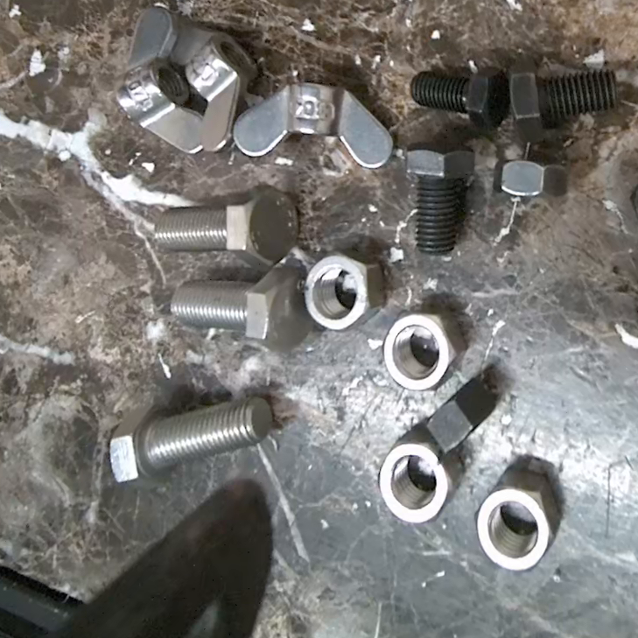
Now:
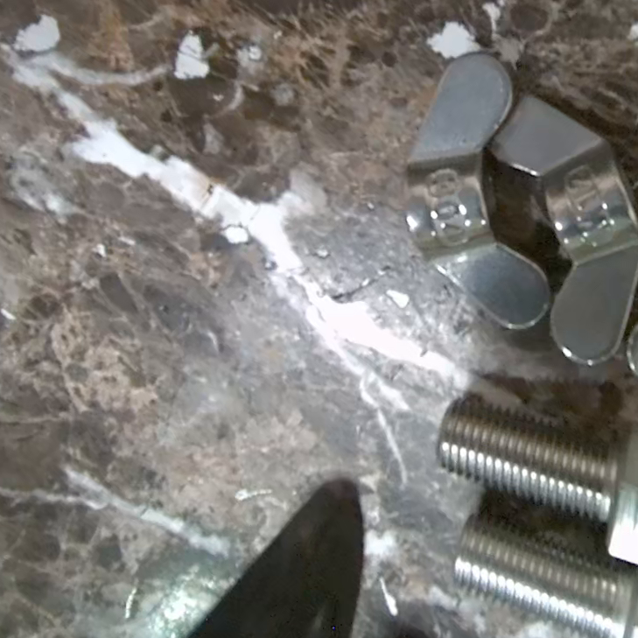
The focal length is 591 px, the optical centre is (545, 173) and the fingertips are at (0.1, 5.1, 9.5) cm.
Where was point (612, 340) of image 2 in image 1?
[226, 135]
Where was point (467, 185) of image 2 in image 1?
[146, 74]
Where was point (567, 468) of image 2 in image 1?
[214, 221]
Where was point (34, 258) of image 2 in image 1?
out of view
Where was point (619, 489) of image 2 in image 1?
[225, 212]
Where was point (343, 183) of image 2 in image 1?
[114, 108]
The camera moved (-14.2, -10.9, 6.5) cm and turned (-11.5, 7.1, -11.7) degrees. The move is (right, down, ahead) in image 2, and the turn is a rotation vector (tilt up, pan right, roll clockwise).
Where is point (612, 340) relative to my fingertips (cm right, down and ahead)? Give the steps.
Match in image 1: (226, 135)
Lens distortion: small
Without the rotation = (226, 135) rotated by (11.5, -7.1, 11.7) degrees = (135, -77)
Parallax in x = 135 - 612 = -477 px
Pixels from centre = 135 - 545 = -410 px
Depth = (focal length * move right - pixels from centre * move ahead) / parallax = (591 * (-14.2) - (-410) * 6.5) / (-477) = (-8392.2 - (-2665)) / (-477) = -5727.2 / (-477) = 12.0 cm
Right of the camera ~ 1.4 cm
Down from the camera ~ 3.2 cm
From the fingertips = (right, down, depth) - fingertips = (1.4, 3.2, 12.0) - (0.1, 5.1, 9.5) = (1.3, -1.9, 2.5) cm
Between the fingers? no
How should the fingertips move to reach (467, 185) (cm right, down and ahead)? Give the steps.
Match in image 1: (146, 74)
Lens distortion: small
Without the rotation = (146, 74) rotated by (11.5, -7.1, 11.7) degrees = (40, -175)
Parallax in x = 40 - 467 = -427 px
Pixels from centre = 40 - 545 = -505 px
Depth = (focal length * move right - pixels from centre * move ahead) / parallax = (591 * (-14.2) - (-505) * 6.5) / (-427) = (-8392.2 - (-3282.5)) / (-427) = -5109.7 / (-427) = 12.0 cm
Right of the camera = (x - centre x) * depth / focal length = (467 - 545) * 12.0 / 591 = -1.6 cm
Down from the camera = (y - centre y) * depth / focal length = (185 - 173) * 12.0 / 591 = 0.2 cm
From the fingertips = (right, down, depth) - fingertips = (-1.6, 0.2, 12.0) - (0.1, 5.1, 9.5) = (-1.7, -4.9, 2.5) cm
Between the fingers? no
